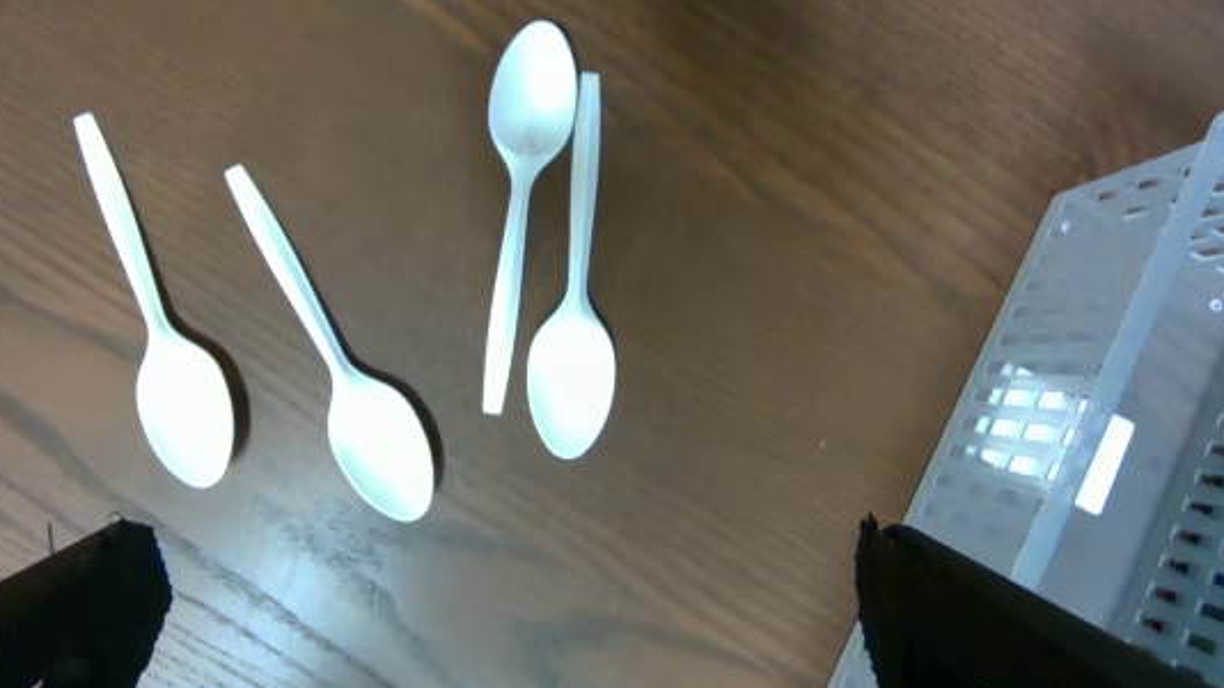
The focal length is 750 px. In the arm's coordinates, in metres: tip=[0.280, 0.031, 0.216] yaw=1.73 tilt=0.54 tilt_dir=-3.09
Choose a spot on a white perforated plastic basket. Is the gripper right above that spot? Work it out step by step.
White perforated plastic basket: pixel (1076, 485)
Going straight down, the gripper lands at: (463, 419)
Error right in the image ≈ 0.199 m
Error up in the image ≈ -0.013 m
Image right, in the arm's axes = (cos(yaw), sin(yaw)) = (cos(1.73), sin(1.73)) = (-0.159, 0.987)
Image up, in the arm's axes = (-sin(yaw), cos(yaw)) = (-0.987, -0.159)
Move = error right × image right + error up × image up = 0.199 × (-0.159, 0.987) + (-0.013) × (-0.987, -0.159) = (-0.019, 0.198) m
New position = tip + move = (0.280, 0.031) + (-0.019, 0.198) = (0.261, 0.229) m
Distance to move = √((-0.019)² + 0.198²) = 0.199 m
Lined up (within 0.02 m)? 0.199 ≥ 0.02, so no
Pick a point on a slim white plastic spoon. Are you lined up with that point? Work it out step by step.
Slim white plastic spoon: pixel (535, 81)
Going straight down, the gripper lands at: (463, 419)
Error right in the image ≈ 0.027 m
Error up in the image ≈ 0.145 m
Image right, in the arm's axes = (cos(yaw), sin(yaw)) = (cos(1.73), sin(1.73)) = (-0.159, 0.987)
Image up, in the arm's axes = (-sin(yaw), cos(yaw)) = (-0.987, -0.159)
Move = error right × image right + error up × image up = 0.027 × (-0.159, 0.987) + 0.145 × (-0.987, -0.159) = (-0.147, 0.004) m
New position = tip + move = (0.280, 0.031) + (-0.147, 0.004) = (0.133, 0.035) m
Distance to move = √((-0.147)² + 0.004²) = 0.147 m
Lined up (within 0.02 m)? 0.147 ≥ 0.02, so no
